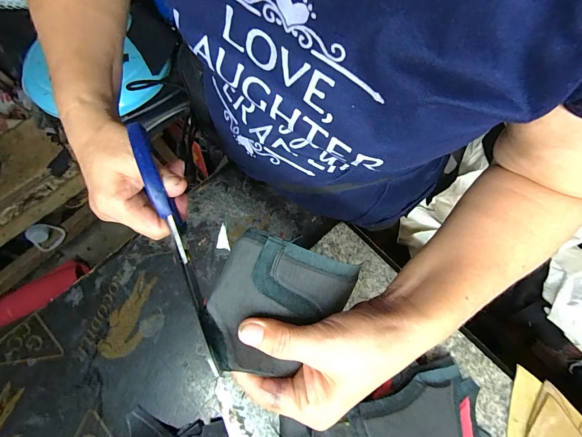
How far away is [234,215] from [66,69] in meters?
0.245

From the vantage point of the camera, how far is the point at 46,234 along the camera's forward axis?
959mm

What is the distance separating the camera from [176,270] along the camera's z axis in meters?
0.409

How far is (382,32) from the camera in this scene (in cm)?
16.0

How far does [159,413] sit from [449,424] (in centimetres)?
31.7

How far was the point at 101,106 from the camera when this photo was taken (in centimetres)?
24.2

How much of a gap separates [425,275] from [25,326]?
0.487 metres

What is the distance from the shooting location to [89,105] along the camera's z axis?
236 mm

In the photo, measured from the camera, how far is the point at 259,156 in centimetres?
30.6

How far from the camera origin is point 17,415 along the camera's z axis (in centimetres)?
36.2

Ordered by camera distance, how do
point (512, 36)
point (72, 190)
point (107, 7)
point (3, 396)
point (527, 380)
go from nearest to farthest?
1. point (512, 36)
2. point (107, 7)
3. point (527, 380)
4. point (3, 396)
5. point (72, 190)

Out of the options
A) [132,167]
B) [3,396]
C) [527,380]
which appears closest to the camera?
[132,167]

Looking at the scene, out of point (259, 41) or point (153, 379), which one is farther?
point (153, 379)

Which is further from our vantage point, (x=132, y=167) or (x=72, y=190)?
(x=72, y=190)

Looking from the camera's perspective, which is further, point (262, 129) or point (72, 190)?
point (72, 190)

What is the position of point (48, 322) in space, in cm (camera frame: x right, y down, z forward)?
(-31.8, 13.6, 39.4)

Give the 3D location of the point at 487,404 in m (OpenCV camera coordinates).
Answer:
(0.214, 0.203, 0.327)

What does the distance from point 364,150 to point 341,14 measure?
0.081 m

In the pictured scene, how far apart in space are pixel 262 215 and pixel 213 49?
239 millimetres

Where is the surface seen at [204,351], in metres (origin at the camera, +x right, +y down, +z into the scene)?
(-0.109, 0.168, 0.378)

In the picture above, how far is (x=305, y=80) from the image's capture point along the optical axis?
199mm

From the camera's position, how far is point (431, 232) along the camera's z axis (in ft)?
1.967

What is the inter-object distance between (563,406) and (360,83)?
396 millimetres
